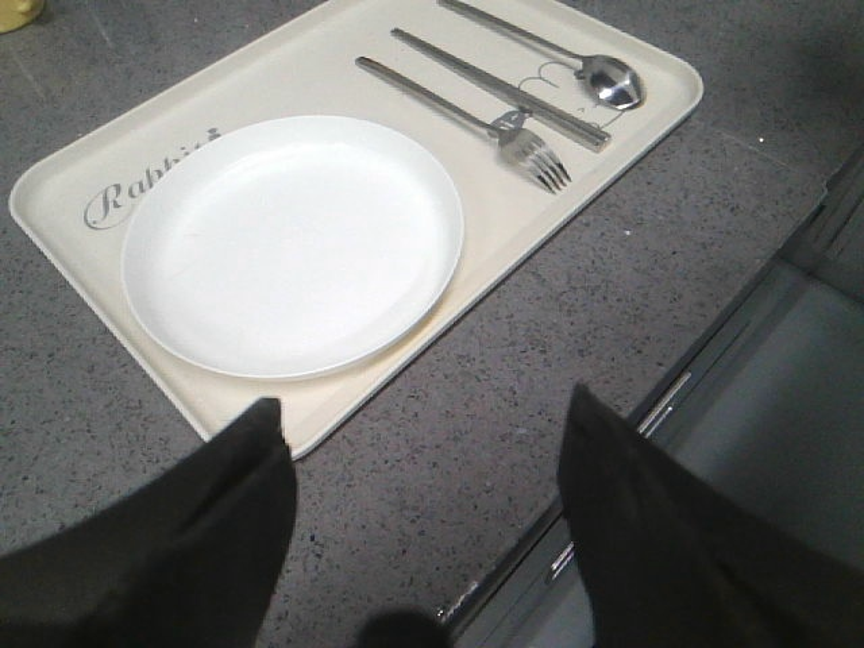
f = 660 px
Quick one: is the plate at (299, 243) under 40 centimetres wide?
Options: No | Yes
Yes
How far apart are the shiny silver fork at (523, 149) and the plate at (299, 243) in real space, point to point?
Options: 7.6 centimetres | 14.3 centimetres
14.3 centimetres
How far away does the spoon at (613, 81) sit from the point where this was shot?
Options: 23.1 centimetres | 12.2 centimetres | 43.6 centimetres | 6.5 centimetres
43.6 centimetres
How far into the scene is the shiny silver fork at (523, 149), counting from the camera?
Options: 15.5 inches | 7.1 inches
15.5 inches
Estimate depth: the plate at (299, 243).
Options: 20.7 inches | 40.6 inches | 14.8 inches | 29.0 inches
14.8 inches
